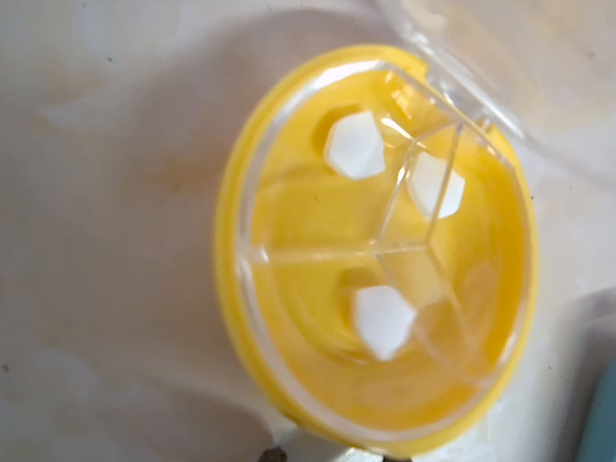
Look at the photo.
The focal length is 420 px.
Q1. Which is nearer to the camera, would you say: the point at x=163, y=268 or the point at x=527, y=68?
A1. the point at x=163, y=268

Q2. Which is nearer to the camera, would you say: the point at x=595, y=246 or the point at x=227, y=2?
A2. the point at x=227, y=2

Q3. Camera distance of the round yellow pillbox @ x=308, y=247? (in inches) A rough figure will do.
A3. 4 inches

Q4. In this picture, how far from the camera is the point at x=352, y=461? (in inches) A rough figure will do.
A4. 4 inches

